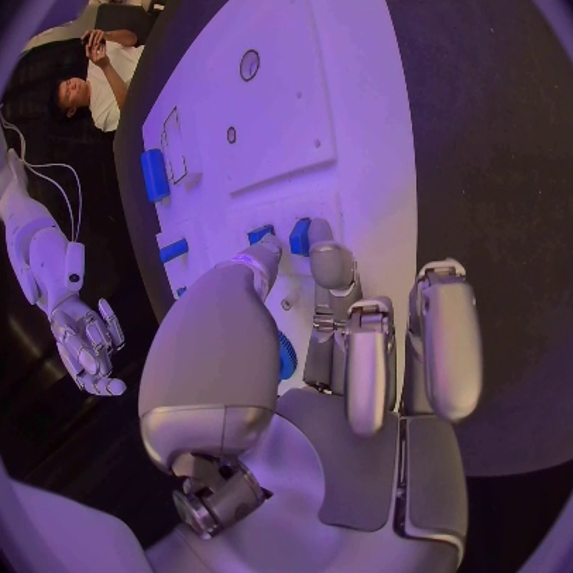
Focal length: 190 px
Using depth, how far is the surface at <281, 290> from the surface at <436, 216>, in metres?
0.137 m.
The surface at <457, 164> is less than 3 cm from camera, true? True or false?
False.
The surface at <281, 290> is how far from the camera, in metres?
0.179 m.
